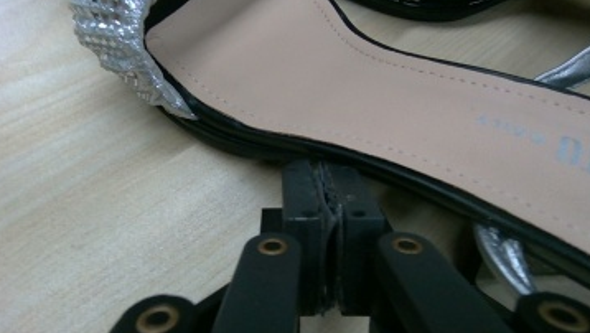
**Question:** Guess how far the spot at pixel (437, 56) is from the lens. (Unit: centimeters) Return JSON.
**Answer:** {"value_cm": 16.2}

**Question:** Quick one: depth of the spot at pixel (68, 309) (centimeters)? Return JSON.
**Answer:** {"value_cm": 9.4}

**Question:** Which is at less depth: the spot at pixel (0, 149) or the spot at pixel (337, 30)? Return JSON.
**Answer:** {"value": "spot at pixel (0, 149)"}

**Question:** The spot at pixel (248, 203) nearer to the lens than the spot at pixel (442, 27)? Return JSON.
**Answer:** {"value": true}

**Question:** Tell me the distance from the camera to the spot at pixel (109, 193). (Unit: centimeters) Return JSON.
**Answer:** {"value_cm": 11.0}

**Question:** Report the point-to-point distance between the spot at pixel (248, 203) and the spot at pixel (437, 56). (Unit: centimeters) Return JSON.
**Answer:** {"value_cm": 11.1}

